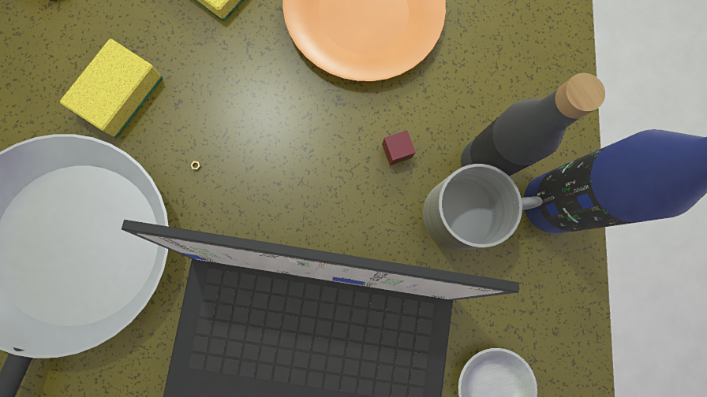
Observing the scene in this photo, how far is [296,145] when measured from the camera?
561 mm

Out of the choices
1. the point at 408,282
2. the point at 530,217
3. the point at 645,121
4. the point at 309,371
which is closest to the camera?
the point at 408,282

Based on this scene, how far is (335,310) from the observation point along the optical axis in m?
0.523

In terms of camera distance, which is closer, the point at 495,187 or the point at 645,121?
the point at 495,187

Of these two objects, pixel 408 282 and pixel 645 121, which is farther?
pixel 645 121

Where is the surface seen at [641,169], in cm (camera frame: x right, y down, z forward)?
(22.7, -2.3, 35.9)

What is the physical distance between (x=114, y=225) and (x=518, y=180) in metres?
0.488

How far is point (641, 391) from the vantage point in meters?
1.241

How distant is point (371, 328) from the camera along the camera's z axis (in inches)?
20.49

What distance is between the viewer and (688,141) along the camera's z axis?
1.101 feet

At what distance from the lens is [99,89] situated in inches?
20.60

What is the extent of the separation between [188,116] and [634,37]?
4.615 feet

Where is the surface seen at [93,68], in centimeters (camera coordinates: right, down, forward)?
(-30.0, -15.1, 52.7)

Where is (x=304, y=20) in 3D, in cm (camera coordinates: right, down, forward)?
(-6.2, -22.4, 57.2)

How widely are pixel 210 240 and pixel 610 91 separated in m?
1.391

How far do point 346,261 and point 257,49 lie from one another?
0.350m

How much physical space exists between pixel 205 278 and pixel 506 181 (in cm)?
35.1

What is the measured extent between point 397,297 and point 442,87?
0.270 meters

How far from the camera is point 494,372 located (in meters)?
0.528

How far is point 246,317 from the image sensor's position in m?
0.516

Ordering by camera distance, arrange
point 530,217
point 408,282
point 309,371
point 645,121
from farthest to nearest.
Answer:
point 645,121 > point 530,217 > point 309,371 > point 408,282

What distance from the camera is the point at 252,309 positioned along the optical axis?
1.703 ft
